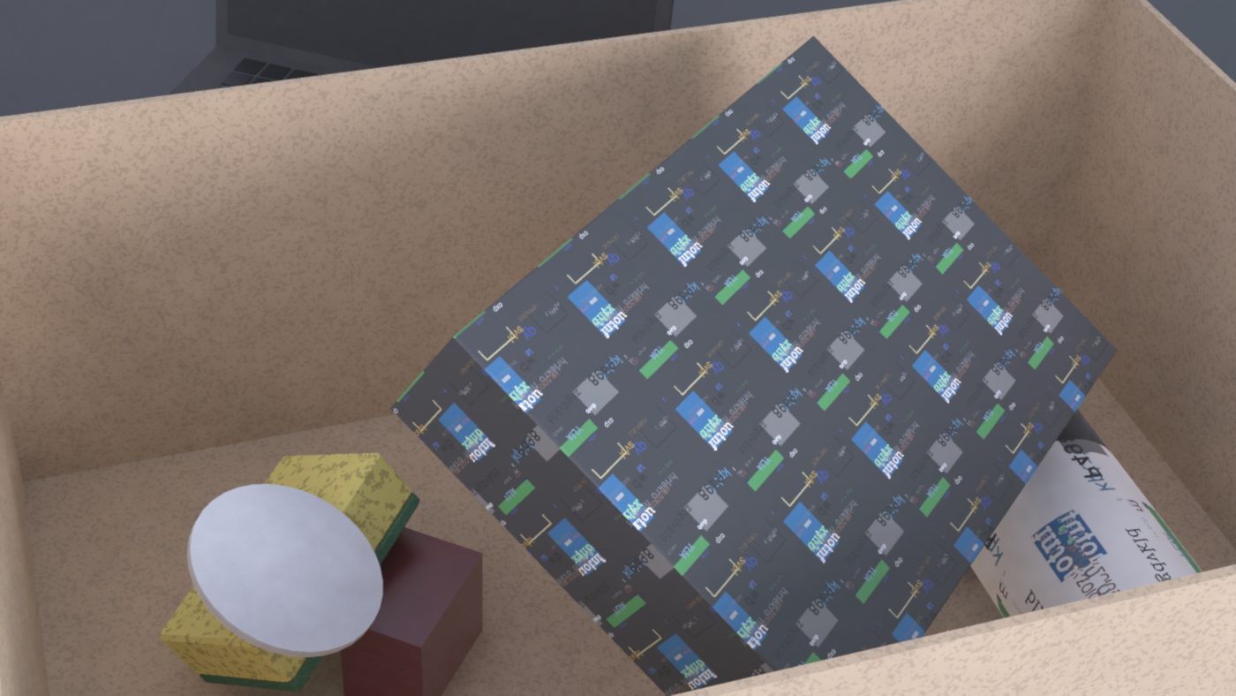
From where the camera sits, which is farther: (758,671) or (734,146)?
(734,146)

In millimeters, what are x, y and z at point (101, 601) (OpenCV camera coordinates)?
(-251, 123, 901)

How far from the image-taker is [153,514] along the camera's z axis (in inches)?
37.30

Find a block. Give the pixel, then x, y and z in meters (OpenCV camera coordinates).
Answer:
[418,620], at (-0.089, 0.122, 0.831)

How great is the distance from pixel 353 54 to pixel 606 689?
553mm

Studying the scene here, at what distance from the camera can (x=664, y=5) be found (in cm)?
117.4

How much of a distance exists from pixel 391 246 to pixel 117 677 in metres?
0.249

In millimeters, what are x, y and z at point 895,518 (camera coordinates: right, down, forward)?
(111, 68, 738)

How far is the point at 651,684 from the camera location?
0.877m

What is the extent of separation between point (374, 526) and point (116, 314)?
18.4 cm

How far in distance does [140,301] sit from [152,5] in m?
0.496

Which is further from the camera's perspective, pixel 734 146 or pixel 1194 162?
pixel 1194 162

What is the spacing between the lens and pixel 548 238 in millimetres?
971

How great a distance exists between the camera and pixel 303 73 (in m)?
1.258

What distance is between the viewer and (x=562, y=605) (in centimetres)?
91.3

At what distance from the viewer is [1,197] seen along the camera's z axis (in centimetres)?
85.3

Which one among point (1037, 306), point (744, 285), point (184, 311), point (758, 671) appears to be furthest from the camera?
point (184, 311)

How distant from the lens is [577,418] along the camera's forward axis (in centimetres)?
68.1
